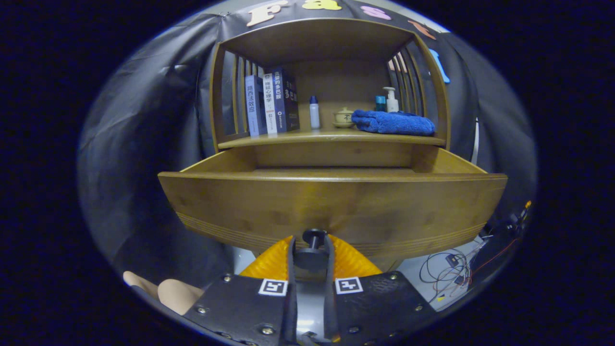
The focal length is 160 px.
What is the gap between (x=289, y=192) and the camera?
0.473 feet

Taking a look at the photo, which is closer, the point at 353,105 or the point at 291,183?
the point at 291,183

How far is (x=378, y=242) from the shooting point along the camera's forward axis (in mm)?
155

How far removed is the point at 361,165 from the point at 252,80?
1.540 ft

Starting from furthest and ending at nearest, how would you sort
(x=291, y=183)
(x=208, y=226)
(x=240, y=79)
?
(x=240, y=79) → (x=208, y=226) → (x=291, y=183)

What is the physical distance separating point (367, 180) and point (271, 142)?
236 mm

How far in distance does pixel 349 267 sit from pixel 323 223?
2.66 inches

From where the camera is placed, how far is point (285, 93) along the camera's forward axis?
1.447 feet

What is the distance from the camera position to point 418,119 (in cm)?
27.6

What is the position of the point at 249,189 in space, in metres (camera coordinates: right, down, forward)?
(-0.061, 0.011, 0.149)

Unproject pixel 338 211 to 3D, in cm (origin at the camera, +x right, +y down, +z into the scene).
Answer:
(2.7, 3.5, 14.5)

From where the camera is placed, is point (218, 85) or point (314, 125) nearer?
point (218, 85)

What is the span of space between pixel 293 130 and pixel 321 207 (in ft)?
1.368

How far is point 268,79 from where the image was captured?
0.410 metres

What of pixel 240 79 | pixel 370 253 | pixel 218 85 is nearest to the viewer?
pixel 370 253

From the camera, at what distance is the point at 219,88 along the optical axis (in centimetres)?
28.3

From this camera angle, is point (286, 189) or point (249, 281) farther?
point (286, 189)

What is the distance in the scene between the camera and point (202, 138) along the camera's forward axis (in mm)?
575

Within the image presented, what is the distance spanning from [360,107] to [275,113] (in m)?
0.339

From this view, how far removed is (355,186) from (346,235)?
66 mm

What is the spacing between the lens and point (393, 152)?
0.398 m

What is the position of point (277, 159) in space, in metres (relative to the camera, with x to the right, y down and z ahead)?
(-0.102, -0.070, 0.469)

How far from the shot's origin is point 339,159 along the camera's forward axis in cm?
43.8
